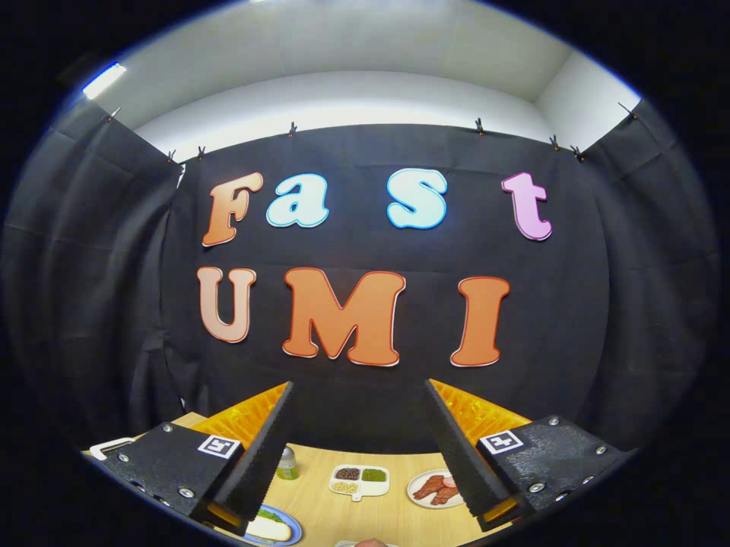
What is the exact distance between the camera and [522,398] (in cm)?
57.3

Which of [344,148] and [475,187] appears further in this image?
[344,148]

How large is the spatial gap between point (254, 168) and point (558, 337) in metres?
1.378

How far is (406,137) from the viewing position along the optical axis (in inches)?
32.42

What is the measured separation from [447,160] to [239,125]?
4.280 feet

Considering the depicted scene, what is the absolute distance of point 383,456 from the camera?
57.7 cm

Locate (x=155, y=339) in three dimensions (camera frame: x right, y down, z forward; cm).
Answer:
(-94.1, 33.1, 78.6)

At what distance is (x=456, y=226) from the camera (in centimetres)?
70.9

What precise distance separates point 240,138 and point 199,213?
0.614m

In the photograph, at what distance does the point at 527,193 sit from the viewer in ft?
2.309

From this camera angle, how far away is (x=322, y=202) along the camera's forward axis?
803mm

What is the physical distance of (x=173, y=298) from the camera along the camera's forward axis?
87.7 cm

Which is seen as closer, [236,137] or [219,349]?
[219,349]

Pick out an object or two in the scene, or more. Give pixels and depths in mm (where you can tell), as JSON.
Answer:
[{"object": "cloth wall", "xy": [360, 395], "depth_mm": 659}, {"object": "table", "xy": [322, 509]}, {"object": "blue-rimmed plate", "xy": [280, 532]}, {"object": "small bottle", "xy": [287, 463], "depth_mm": 409}, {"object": "divided tray", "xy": [360, 481]}]

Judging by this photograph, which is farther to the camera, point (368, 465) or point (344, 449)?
point (344, 449)

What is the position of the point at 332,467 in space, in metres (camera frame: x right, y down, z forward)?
(-0.090, 0.640, 0.500)

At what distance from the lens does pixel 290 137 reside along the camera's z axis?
36.90 inches

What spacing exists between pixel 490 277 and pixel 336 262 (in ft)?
1.506
